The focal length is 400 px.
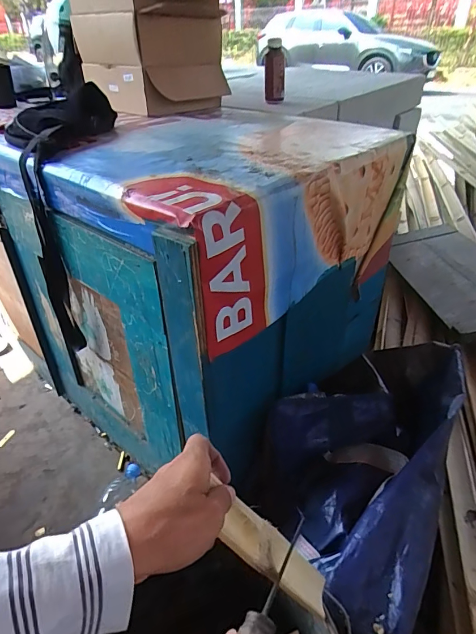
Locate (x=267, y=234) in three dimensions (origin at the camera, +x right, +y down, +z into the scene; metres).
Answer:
(0.041, -0.114, 0.559)

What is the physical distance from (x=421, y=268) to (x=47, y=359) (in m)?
1.22

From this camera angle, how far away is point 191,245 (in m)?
0.47

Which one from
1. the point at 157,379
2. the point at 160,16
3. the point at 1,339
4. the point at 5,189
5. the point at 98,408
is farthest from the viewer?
the point at 1,339

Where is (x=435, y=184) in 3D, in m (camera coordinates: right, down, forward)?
(0.973, -0.652, 1.994)

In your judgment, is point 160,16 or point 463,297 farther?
point 463,297

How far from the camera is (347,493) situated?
71.1 centimetres

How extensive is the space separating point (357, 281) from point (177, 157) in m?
0.45

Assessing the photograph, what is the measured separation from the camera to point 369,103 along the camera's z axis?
4.034ft

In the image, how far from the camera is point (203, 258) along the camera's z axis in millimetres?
491

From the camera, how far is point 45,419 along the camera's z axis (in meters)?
1.19

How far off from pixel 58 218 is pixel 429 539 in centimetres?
76.3

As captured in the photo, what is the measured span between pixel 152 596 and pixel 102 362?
0.49 metres

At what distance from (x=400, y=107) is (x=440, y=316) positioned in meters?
0.78

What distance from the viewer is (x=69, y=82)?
3.939 feet

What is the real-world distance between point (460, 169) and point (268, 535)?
6.374ft

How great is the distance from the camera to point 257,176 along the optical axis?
0.58 metres

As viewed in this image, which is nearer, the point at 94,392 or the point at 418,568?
the point at 418,568

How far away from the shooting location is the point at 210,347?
0.57m

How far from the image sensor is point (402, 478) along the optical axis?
1.953 ft

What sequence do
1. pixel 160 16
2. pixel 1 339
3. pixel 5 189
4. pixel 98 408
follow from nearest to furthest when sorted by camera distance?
1. pixel 5 189
2. pixel 160 16
3. pixel 98 408
4. pixel 1 339

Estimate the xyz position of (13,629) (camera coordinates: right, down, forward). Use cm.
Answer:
(-12.9, 18.0, 23.3)

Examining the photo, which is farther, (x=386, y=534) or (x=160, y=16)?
(x=160, y=16)
